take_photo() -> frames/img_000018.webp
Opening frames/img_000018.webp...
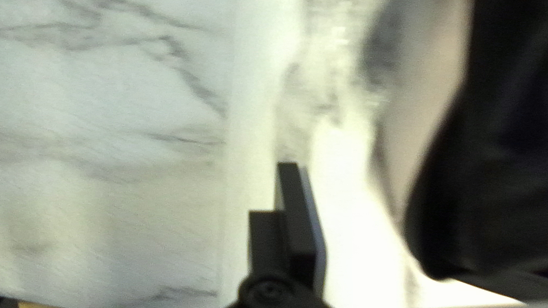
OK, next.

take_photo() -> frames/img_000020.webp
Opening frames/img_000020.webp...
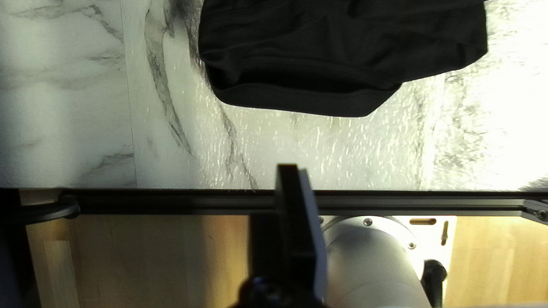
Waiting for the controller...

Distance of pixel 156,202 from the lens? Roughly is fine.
approx. 0.59 metres
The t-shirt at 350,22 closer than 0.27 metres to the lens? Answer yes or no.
no
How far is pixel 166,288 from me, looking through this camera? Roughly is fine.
approx. 0.64 metres
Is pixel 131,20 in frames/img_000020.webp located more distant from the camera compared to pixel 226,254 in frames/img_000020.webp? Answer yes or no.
no
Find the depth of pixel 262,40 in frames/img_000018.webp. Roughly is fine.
approx. 0.23 metres
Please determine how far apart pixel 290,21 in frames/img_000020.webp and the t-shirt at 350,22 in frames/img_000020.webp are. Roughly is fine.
approx. 0.06 metres
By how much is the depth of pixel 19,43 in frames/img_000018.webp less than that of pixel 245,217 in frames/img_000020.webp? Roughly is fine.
0.36 metres
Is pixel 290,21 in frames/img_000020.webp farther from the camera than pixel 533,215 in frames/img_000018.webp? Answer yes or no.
yes
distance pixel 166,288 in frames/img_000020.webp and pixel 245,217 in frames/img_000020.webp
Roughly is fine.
approx. 0.14 metres
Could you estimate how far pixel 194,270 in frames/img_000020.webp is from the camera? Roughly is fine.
approx. 0.63 metres
